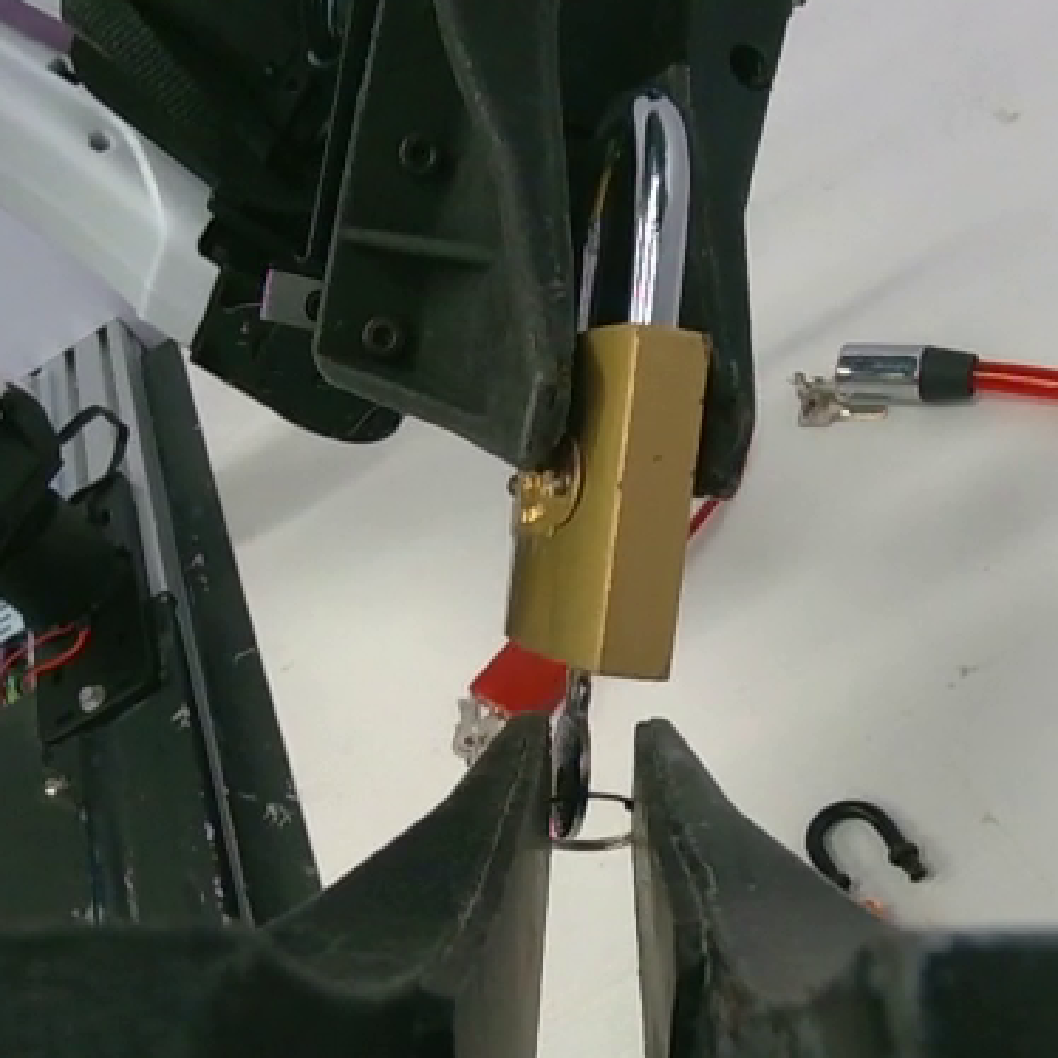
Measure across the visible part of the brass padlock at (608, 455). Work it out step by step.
Actual size ≈ 6.7 cm
Edge pixels: (582, 669), (652, 96)
Apparent size = √((652 - 582)² + (669 - 96)²) = 577 px
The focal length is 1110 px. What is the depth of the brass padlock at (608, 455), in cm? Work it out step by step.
Depth = focal length × actual size / apparent size = 1110 × 6.7 / 577 = 12.9 cm
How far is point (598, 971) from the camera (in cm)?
39.5
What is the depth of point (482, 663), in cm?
50.2
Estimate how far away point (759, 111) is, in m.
0.17
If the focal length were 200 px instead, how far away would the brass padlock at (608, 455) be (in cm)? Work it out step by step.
Depth = focal length × actual size / apparent size = 200 × 6.7 / 577 = 2.3 cm
